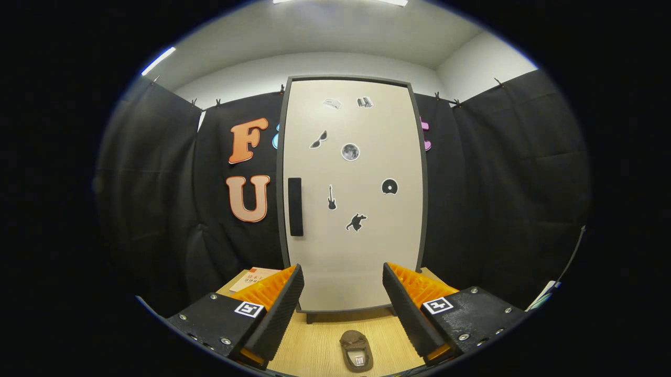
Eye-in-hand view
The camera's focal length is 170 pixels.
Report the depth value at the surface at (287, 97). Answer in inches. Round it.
14
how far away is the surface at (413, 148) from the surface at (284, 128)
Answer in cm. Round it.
32
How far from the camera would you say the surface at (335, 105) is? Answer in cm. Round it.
38
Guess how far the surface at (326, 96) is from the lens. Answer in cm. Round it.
37
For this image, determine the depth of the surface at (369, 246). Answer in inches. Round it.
16
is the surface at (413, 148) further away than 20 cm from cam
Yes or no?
yes
